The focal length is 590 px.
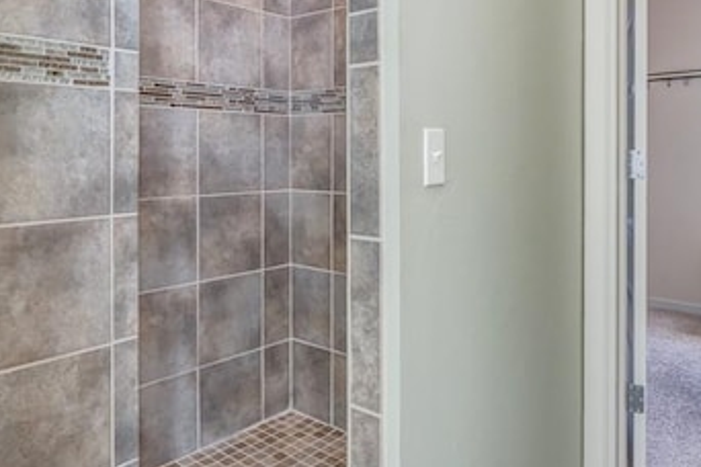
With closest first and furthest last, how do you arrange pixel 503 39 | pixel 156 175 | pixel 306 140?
pixel 503 39 < pixel 156 175 < pixel 306 140

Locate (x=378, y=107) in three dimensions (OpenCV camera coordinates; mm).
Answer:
(54, -251, 1129)

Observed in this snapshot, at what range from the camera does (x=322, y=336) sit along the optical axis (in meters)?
2.66

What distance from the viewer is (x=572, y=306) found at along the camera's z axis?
1932 millimetres

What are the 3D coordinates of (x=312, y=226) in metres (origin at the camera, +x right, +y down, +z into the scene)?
(-0.17, -0.04, 2.63)

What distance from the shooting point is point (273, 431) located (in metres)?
2.64

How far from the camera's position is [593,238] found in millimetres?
1920

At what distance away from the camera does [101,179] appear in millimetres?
1609

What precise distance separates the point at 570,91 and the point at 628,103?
248mm

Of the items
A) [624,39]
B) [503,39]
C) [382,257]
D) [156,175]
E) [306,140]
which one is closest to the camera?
[382,257]

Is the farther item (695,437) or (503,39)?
(695,437)

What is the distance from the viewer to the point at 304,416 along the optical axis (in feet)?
9.06

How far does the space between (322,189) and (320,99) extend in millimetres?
399

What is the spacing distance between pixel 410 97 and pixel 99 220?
968 millimetres

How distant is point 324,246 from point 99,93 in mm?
1252

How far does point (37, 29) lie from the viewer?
4.71 feet

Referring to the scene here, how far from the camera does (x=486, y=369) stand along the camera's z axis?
1.51 metres

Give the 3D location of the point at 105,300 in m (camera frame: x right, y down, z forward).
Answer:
(-0.68, 0.18, 1.66)

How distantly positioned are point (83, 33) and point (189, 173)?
86 cm

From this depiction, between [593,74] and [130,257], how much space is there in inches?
60.5

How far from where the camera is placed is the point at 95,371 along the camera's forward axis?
166 cm

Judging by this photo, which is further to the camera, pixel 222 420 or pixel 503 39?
pixel 222 420

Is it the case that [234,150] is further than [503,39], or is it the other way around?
[234,150]
